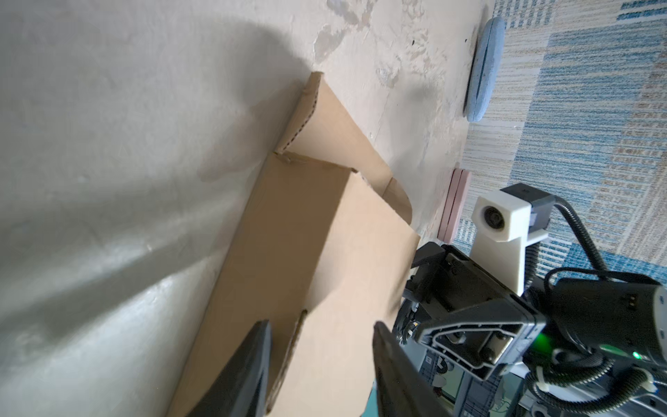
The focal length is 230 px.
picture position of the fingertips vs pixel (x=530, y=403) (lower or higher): Higher.
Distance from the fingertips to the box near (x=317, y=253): 3.1 cm.
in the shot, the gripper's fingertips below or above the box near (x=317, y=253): Below.
